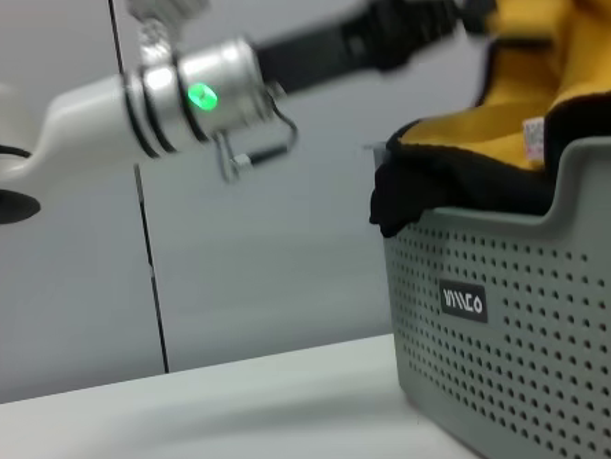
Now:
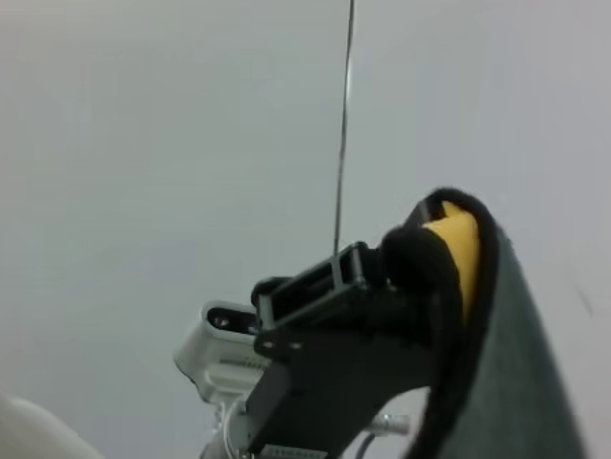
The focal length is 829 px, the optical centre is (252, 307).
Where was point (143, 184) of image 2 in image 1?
out of view
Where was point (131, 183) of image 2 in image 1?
out of view
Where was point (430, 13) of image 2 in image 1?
out of view
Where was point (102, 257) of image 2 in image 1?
out of view
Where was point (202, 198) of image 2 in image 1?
out of view
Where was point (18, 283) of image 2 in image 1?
out of view
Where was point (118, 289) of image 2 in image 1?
out of view
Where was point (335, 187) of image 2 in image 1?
out of view
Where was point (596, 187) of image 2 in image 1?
out of view
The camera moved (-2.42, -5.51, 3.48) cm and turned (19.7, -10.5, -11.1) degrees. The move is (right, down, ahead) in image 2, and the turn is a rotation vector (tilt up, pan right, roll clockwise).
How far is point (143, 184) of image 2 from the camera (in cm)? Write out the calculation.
In image 1: out of view, so can't triangulate
Depth ≈ 82.6 cm
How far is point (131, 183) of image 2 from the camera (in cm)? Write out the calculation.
In image 1: out of view, so can't triangulate
Depth ≈ 82.6 cm
